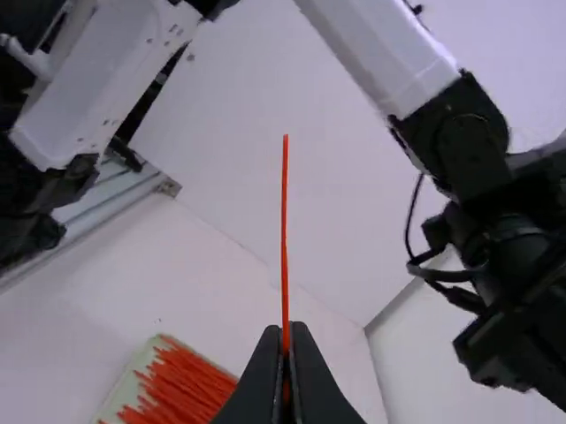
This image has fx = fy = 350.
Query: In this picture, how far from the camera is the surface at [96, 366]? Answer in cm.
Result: 39.8 cm
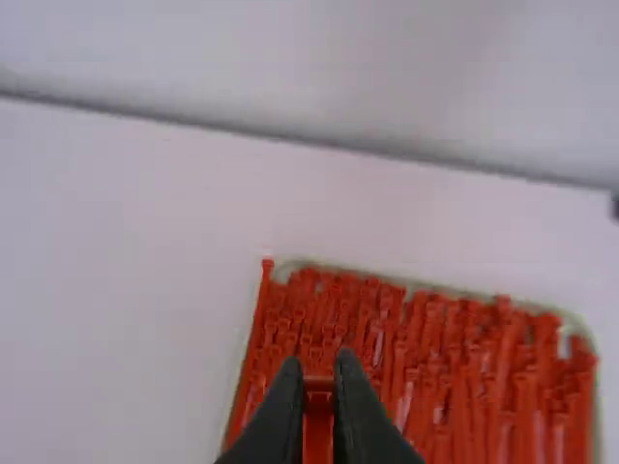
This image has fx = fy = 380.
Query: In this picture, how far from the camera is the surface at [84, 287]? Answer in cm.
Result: 31.6 cm
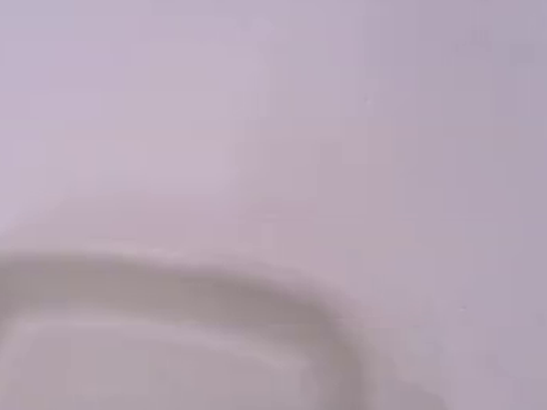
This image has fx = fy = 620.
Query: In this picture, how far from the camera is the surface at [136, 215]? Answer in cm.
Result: 31.0 cm
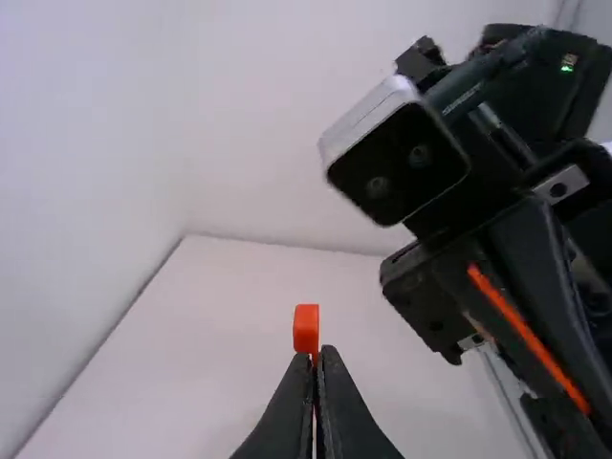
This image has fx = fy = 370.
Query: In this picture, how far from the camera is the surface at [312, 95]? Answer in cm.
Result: 83.0 cm
